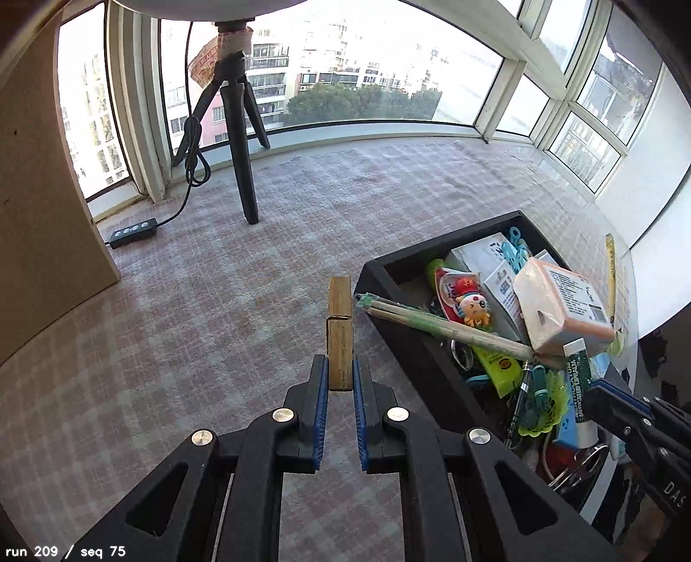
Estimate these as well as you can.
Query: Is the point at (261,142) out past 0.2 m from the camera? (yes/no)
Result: yes
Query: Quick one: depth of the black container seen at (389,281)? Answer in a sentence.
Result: The depth of the black container seen at (389,281) is 0.211 m.
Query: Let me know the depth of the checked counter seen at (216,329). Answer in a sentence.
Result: Looking through the camera, the checked counter seen at (216,329) is about 0.208 m away.
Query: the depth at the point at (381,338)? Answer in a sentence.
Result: Looking through the camera, the point at (381,338) is about 0.235 m away.
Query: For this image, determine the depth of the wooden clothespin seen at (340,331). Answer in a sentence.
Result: The camera's distance to the wooden clothespin seen at (340,331) comes out to 0.125 m.
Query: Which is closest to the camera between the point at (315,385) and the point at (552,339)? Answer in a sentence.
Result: In the comparison between the point at (315,385) and the point at (552,339), the closer to the camera is the point at (315,385).
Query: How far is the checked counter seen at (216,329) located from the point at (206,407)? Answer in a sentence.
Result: The real-world distance between the checked counter seen at (216,329) and the point at (206,407) is approximately 0.067 m.
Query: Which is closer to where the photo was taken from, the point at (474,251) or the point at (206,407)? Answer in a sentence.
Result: Of the point at (474,251) and the point at (206,407), the lower depth value goes to the point at (206,407).
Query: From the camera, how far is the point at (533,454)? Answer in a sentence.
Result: The point at (533,454) appears at a camera distance of 0.171 m.
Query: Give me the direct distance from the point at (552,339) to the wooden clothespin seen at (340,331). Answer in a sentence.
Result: The direct distance between the point at (552,339) and the wooden clothespin seen at (340,331) works out to 0.181 m.
